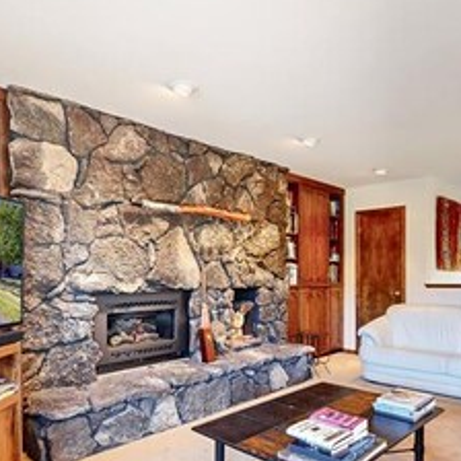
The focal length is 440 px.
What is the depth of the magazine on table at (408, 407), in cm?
237.9
